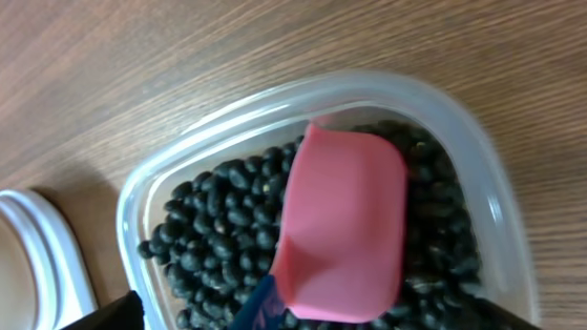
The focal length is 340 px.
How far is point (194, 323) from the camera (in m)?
0.160
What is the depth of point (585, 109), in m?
0.134
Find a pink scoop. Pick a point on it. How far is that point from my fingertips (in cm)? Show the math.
Where the fingertips would meet: pixel (306, 313), depth ~ 9.5 cm
Pink scoop: pixel (337, 262), depth ~ 11.0 cm
Ahead = object depth - fingertip depth = 11.0 - 9.5 = 1.5 cm
Right of the fingertips ~ 1.0 cm
Down from the fingertips ~ -1.1 cm
Straight-line distance = sqrt(ahead**2 + right**2 + down**2) = sqrt(1.5**2 + 1.0**2 + (-1.1)**2) = 2.1 cm
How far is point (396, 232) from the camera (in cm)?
11.6
